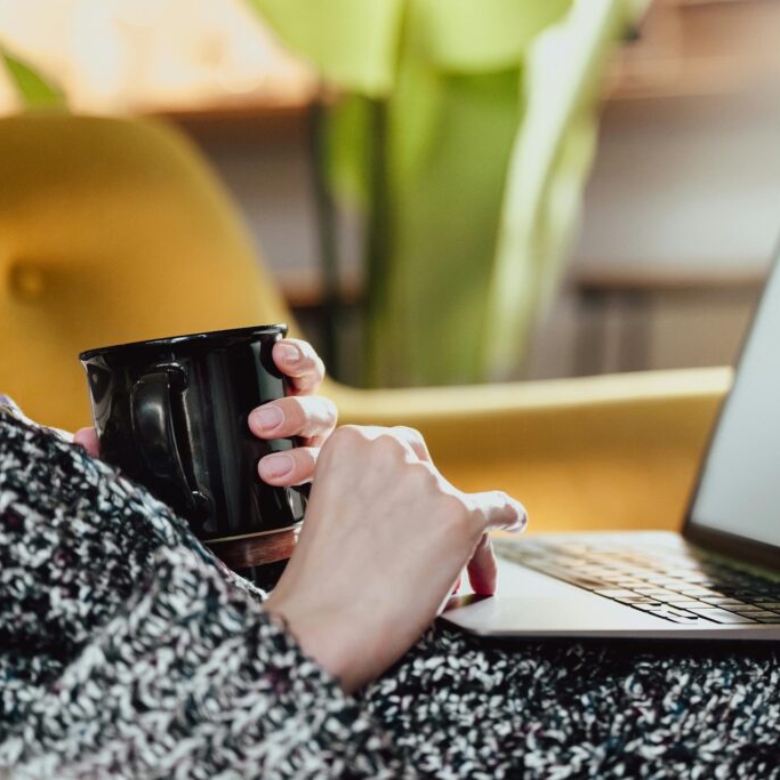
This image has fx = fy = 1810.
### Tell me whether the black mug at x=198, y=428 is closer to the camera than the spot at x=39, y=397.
Yes

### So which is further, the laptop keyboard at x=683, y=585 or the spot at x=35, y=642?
I think the laptop keyboard at x=683, y=585.

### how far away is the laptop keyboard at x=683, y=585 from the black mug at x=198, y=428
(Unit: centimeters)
My estimate is 20.8 centimeters.

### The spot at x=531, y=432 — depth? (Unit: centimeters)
It's about 98.2 centimeters away.

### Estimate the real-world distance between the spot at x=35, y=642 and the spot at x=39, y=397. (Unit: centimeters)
About 35.7 centimeters, straight-line.

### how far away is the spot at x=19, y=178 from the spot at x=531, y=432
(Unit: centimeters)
That's roughly 30.0 centimeters.

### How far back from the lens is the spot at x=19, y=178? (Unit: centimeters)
Depth: 94.4 centimeters.

